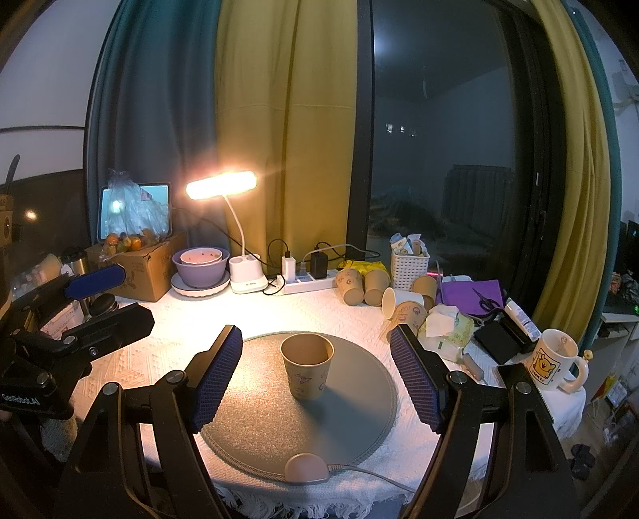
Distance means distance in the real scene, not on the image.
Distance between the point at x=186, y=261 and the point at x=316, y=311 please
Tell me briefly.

Best guess: 36.7 cm.

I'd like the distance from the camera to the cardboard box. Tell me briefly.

Somewhere near 49.3 cm.

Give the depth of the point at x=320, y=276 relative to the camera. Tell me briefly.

The camera is 68.6 cm from the point at x=320, y=276.

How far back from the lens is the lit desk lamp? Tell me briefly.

The depth is 47.7 cm.

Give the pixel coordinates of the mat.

x=255, y=415

